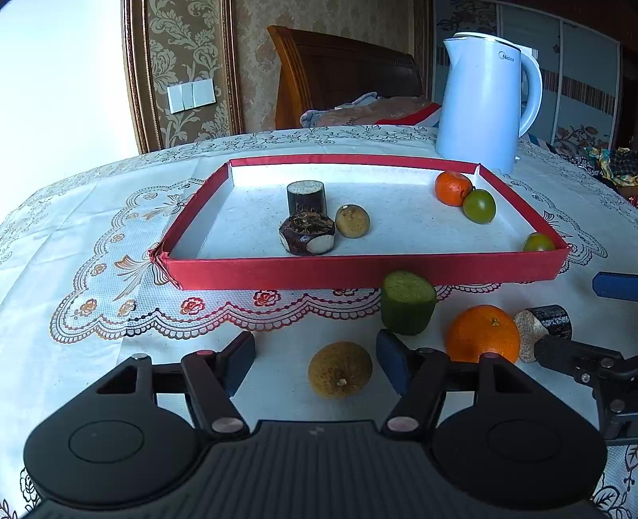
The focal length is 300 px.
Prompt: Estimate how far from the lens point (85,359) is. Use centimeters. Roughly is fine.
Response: approx. 15cm

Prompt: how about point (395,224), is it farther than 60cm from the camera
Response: no

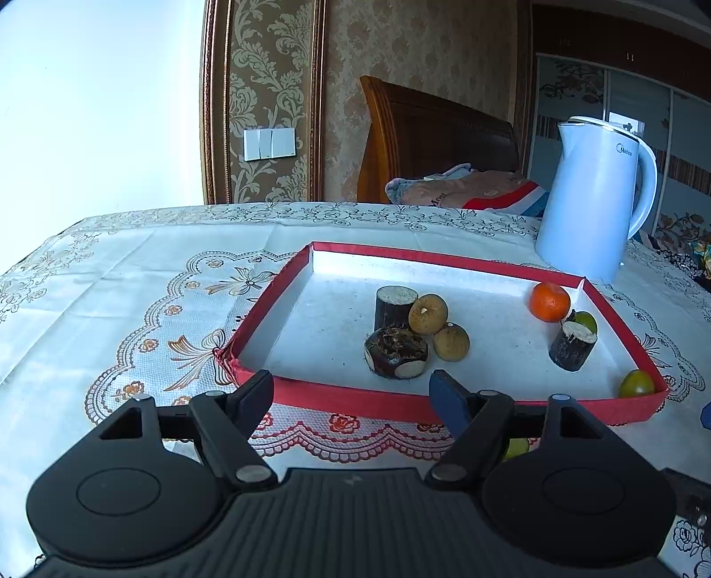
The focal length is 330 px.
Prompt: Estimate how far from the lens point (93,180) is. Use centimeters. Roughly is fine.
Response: approx. 61cm

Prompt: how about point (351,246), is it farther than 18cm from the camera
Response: yes

